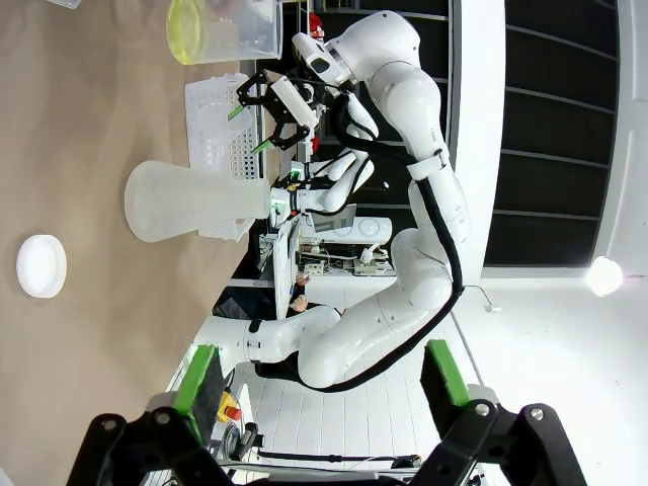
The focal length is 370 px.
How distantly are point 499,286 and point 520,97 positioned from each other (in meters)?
2.670

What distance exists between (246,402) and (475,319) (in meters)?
3.703

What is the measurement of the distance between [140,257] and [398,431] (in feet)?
9.911

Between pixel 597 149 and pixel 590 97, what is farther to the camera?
pixel 597 149

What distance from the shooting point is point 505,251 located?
16.553 feet

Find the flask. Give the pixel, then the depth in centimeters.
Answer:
[192, 198], 40.1 centimeters

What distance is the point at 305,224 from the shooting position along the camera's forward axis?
3069mm

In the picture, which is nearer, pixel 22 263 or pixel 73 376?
pixel 22 263

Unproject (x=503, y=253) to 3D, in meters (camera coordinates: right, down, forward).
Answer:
(2.728, 0.061, 5.057)

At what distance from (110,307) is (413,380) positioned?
350.2 centimetres

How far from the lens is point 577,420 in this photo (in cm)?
259.2

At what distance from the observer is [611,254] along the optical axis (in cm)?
476.4

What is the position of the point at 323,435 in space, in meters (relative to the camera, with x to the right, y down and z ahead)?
(0.009, 1.583, 2.841)

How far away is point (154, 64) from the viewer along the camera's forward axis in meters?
0.418

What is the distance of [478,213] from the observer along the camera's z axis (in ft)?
15.252

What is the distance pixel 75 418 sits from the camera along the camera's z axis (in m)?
0.272

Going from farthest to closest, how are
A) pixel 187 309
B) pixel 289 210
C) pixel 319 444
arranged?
1. pixel 319 444
2. pixel 289 210
3. pixel 187 309

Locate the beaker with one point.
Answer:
(226, 27)

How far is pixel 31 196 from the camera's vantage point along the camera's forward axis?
232 mm

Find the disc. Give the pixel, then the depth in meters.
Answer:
(43,265), 0.239 meters
